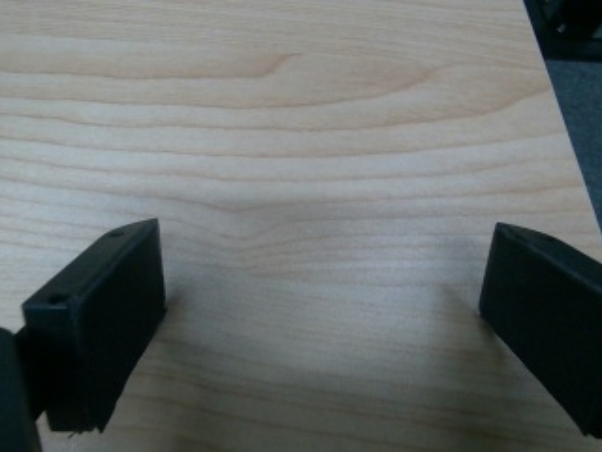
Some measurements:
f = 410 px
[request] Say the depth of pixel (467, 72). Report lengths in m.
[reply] 0.146 m
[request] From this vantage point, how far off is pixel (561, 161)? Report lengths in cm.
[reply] 13.0 cm
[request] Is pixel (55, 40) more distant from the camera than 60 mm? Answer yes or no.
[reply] Yes
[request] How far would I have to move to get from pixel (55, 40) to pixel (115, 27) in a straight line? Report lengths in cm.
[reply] 2.2 cm
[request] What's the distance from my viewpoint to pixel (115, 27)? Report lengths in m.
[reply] 0.148 m
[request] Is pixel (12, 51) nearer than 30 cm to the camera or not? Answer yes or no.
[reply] Yes
